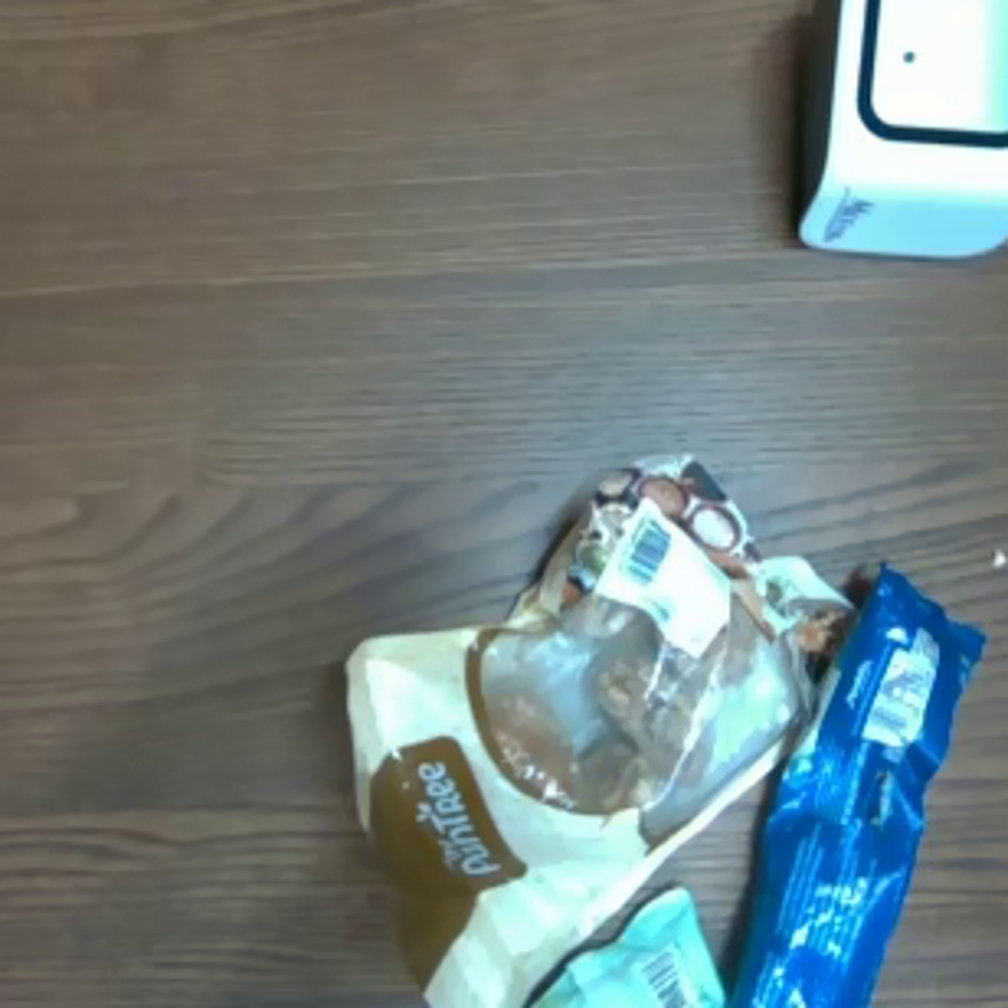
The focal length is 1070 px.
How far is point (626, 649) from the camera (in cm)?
39.5
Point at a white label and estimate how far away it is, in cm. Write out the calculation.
Position in the image: (662, 577)
Edges: (620, 544), (726, 620)
Apparent size = sqrt((726 - 620)**2 + (620 - 544)**2) = 130 px
Physical size ~ 4.9 cm
Depth = focal length * physical size / apparent size = 1070 * 4.9 / 130 = 40.3 cm
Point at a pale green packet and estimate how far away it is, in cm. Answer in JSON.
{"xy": [646, 957], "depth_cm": 38.8}
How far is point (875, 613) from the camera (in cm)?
40.8
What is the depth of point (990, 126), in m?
0.41
